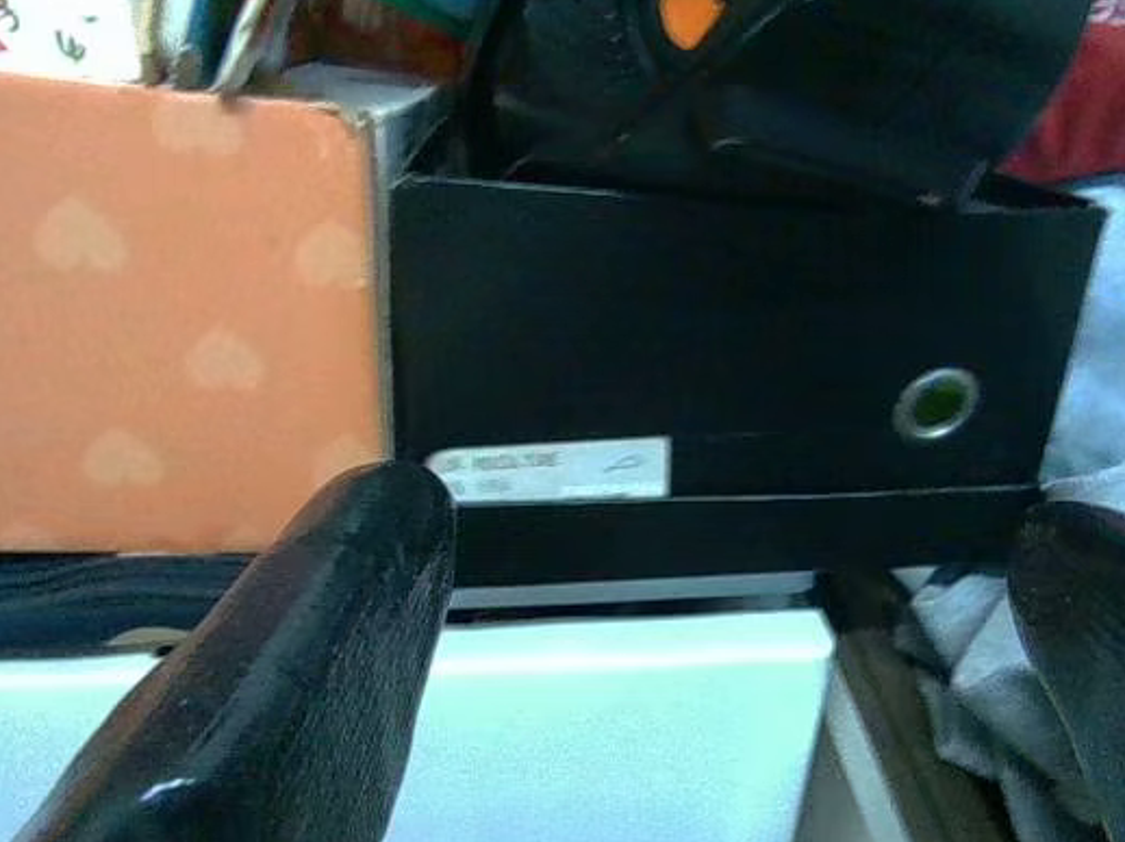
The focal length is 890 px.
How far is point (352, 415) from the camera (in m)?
0.250
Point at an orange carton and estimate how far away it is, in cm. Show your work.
Location: (174, 313)
Opposite edges: (182, 92), (182, 552)
Size in pixels = 552 − 92 = 460 px
Physical size ≈ 12.7 cm
Distance from the camera = focal length × physical size / size in pixels = 890 × 12.7 / 460 = 24.6 cm
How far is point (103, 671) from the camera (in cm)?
26.3
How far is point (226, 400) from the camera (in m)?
0.242
